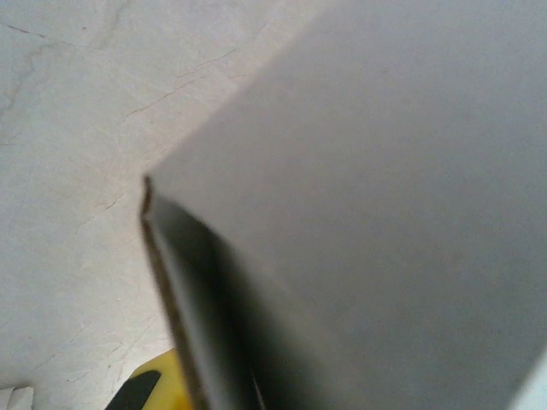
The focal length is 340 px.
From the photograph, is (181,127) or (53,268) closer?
(53,268)

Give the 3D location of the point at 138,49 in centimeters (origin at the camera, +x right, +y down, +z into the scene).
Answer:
(-8.8, -10.7, 22.7)

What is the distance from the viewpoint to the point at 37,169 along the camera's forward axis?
0.204 meters

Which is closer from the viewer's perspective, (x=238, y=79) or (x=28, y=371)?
(x=28, y=371)

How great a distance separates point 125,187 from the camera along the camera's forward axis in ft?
0.746

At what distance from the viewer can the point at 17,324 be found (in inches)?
8.01

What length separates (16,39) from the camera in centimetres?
19.6

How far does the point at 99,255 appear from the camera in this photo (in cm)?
22.2

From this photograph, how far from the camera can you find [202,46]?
0.247 m

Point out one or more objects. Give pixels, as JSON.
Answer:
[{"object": "grey box panel", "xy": [367, 213]}]

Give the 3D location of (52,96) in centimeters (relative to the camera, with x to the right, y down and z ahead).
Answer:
(-13.4, -6.8, 20.5)

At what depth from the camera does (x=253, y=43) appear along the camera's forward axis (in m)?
0.265

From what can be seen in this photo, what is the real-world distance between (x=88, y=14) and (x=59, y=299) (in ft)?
0.602

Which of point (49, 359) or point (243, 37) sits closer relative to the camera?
point (49, 359)

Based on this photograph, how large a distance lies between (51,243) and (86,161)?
2.21 inches

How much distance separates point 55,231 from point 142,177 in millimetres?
64

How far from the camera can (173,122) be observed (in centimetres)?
24.0

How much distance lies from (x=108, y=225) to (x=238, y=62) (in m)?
0.154
